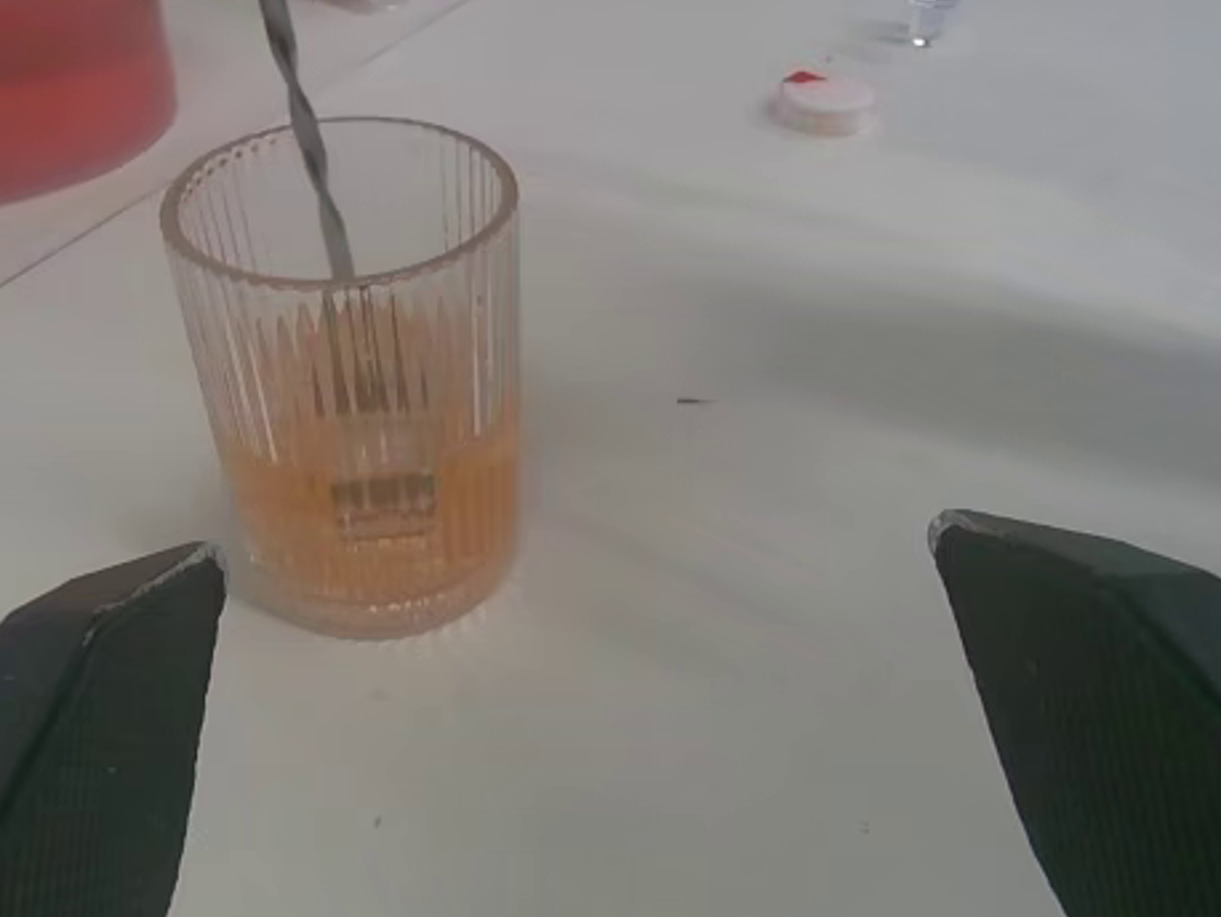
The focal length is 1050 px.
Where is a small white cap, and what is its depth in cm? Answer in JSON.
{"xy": [814, 105], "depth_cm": 41.1}
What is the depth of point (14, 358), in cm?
32.2
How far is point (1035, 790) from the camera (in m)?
0.083
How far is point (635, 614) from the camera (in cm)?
23.6
